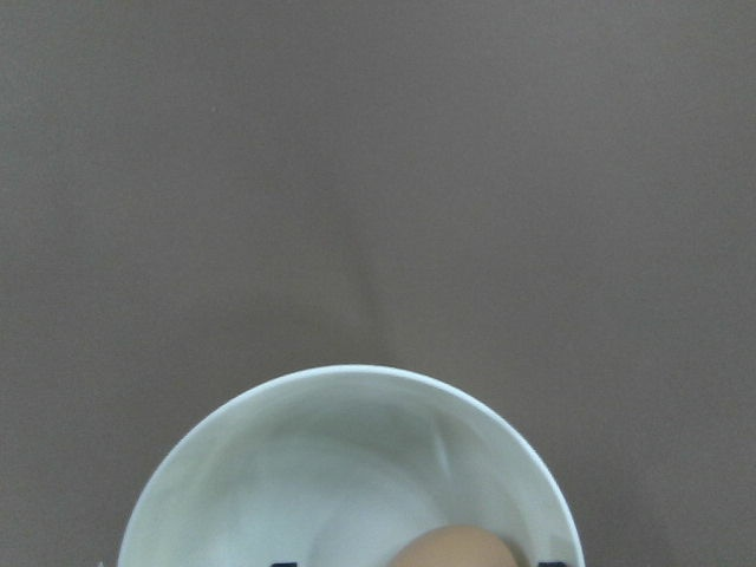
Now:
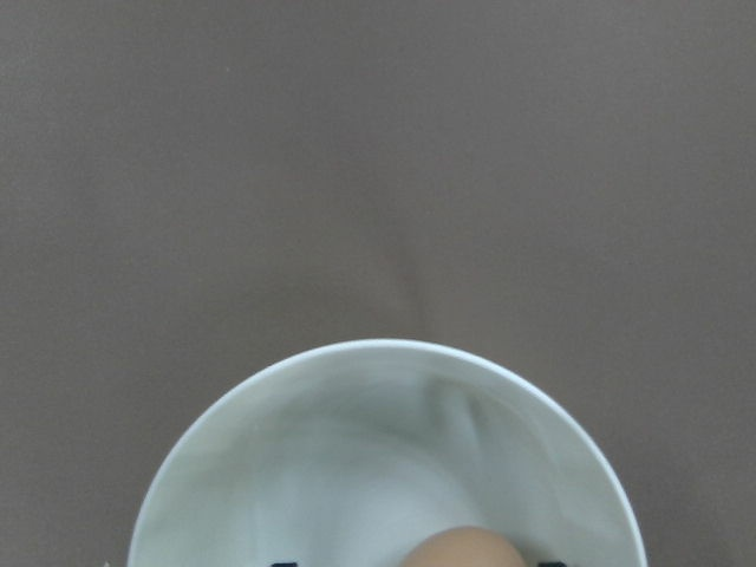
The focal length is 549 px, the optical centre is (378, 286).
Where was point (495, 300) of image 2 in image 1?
[453, 320]
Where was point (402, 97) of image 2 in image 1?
[368, 137]
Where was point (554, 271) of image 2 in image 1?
[506, 293]
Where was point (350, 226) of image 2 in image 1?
[322, 253]
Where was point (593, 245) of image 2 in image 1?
[541, 269]
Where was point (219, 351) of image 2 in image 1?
[203, 368]
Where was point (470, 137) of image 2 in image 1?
[430, 173]
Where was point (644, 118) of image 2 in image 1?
[586, 155]
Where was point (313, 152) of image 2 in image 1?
[288, 187]
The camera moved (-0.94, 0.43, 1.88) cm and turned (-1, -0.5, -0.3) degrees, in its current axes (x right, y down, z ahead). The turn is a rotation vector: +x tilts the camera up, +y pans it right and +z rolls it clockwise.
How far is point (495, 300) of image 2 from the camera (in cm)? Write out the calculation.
Match in image 1: (453, 320)
Lens distortion: small
Without the rotation = (453, 320) rotated by (1, 0.5, 0.3) degrees = (458, 311)
Shift in x = 458 − 495 = -37 px
Pixels from centre = 458 − 378 = 80 px
Depth = (focal length × move right − pixels from centre × move ahead) / shift = (549 × (-0.94) − 80 × 1.88) / (-37) = (-516.06 − 150.4) / (-37) = -666.46 / (-37) = 18.0 cm
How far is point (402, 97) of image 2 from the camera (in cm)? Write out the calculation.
Match in image 1: (368, 137)
Lens distortion: small
Without the rotation = (368, 137) rotated by (1, 0.5, 0.3) degrees = (374, 127)
Shift in y = 127 − 97 = 30 px
Pixels from centre = 127 − 286 = -159 px
Depth = (focal length × move down − pixels from centre × move ahead) / shift = (549 × 0.43 − (-159) × 1.88) / 30 = (236.07 − (-298.92)) / 30 = 534.99 / 30 = 17.8 cm
